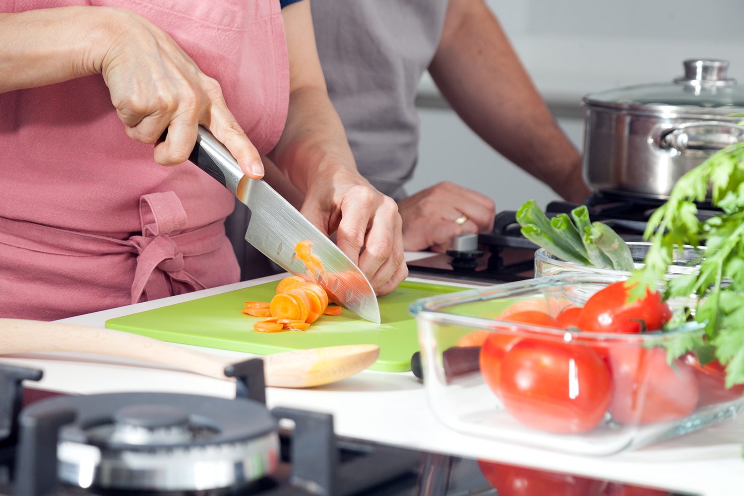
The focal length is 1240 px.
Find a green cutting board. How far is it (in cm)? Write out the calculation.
Location: (323, 332)
Edge pixels: (105, 323), (460, 290)
Size in pixels = √((460 - 105)² + (323 - 290)²) = 357 px
Real size ≈ 37.1 cm
Distance = focal length × real size / size in pixels = 1240 × 37.1 / 357 = 128.9 cm
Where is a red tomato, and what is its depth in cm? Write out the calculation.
Location: (554, 386)
Edge pixels: (501, 369), (608, 401)
Size in pixels = √((608 - 501)² + (401 - 369)²) = 112 px
Real size ≈ 8.3 cm
Distance = focal length × real size / size in pixels = 1240 × 8.3 / 112 = 91.9 cm
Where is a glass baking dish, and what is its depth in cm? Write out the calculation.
Location: (636, 252)
Edge pixels: (535, 265), (700, 259)
Size in pixels = √((700 - 535)² + (265 - 259)²) = 165 px
Real size ≈ 16.1 cm
Distance = focal length × real size / size in pixels = 1240 × 16.1 / 165 = 121.0 cm
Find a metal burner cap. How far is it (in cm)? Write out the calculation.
Location: (151, 415)
Edge pixels: (114, 415), (187, 417)
Size in pixels = √((187 - 114)² + (417 - 415)²) = 73 px
Real size ≈ 4.8 cm
Distance = focal length × real size / size in pixels = 1240 × 4.8 / 73 = 81.5 cm
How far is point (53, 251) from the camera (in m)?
1.463
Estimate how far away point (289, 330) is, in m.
1.280
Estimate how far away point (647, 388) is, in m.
0.919
